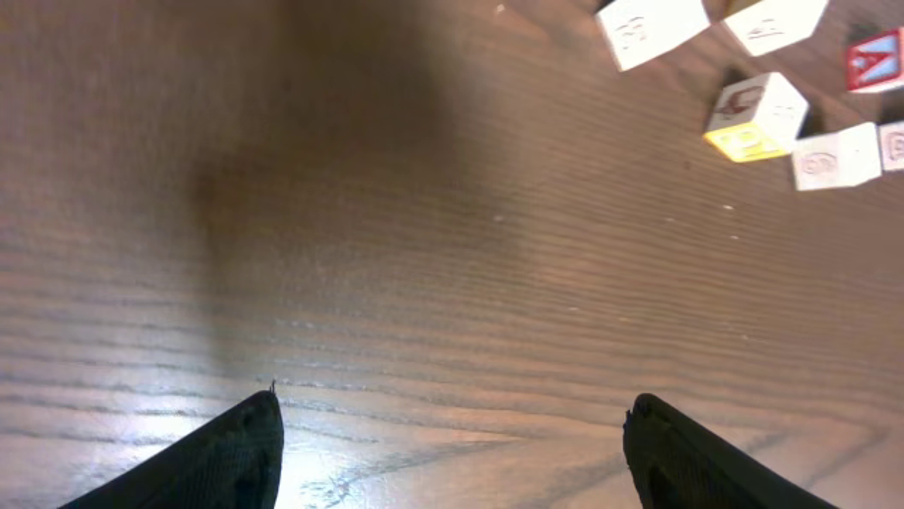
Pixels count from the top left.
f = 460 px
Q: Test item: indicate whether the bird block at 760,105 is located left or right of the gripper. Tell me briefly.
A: Right!
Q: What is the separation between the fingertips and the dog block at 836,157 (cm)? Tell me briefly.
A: approx 27.6 centimetres
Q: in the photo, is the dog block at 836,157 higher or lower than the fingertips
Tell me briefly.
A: The dog block at 836,157 is higher in the photo.
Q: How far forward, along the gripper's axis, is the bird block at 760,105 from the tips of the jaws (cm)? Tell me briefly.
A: 16.0 centimetres ahead.
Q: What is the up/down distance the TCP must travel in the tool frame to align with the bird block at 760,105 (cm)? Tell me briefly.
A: Target offset 4.0 centimetres up.
